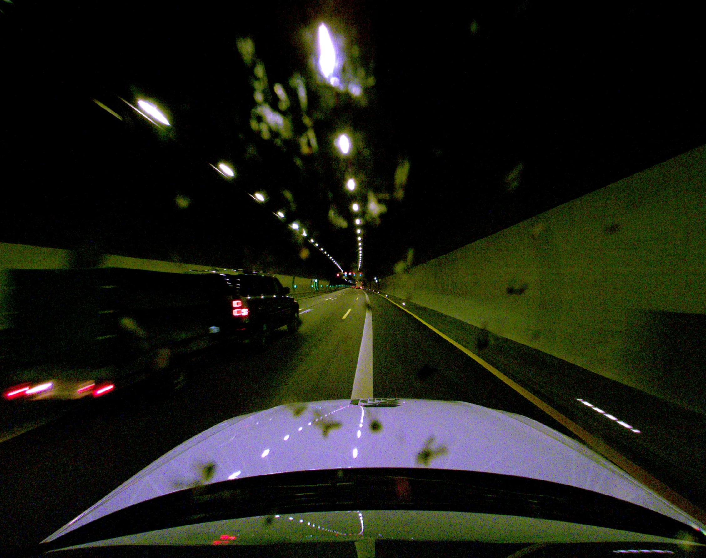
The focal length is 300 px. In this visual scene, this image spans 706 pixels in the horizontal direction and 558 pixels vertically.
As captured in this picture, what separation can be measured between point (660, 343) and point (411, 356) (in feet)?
12.8

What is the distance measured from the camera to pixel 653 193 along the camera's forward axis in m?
3.79

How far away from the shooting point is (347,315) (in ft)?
50.1

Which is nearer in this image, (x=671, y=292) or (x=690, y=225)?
(x=690, y=225)

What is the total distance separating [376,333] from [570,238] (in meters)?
5.57

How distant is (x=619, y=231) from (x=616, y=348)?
179 cm

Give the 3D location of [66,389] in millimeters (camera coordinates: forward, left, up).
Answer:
(3073, 2728, -1041)

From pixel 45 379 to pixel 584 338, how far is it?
7321 mm

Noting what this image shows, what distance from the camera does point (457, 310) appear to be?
1310 cm

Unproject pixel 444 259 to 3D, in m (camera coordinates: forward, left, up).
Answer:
(15.14, -4.74, 0.99)

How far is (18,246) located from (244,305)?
37.2ft

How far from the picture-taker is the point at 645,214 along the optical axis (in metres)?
3.98

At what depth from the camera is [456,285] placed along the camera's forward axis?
1373 cm

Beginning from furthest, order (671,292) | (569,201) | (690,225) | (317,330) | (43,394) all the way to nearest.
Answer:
1. (317,330)
2. (569,201)
3. (671,292)
4. (690,225)
5. (43,394)

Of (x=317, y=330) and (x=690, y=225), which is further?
(x=317, y=330)

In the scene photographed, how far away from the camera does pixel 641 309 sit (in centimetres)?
415

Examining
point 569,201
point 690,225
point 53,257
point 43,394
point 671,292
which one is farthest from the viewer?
point 53,257

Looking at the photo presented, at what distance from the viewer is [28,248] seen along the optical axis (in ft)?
39.6

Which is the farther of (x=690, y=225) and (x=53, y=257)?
(x=53, y=257)

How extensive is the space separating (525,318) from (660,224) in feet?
13.0

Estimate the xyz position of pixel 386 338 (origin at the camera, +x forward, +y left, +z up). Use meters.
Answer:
(8.48, -0.98, -1.65)

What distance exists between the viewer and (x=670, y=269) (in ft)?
12.2

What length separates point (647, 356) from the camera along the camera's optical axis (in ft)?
12.9
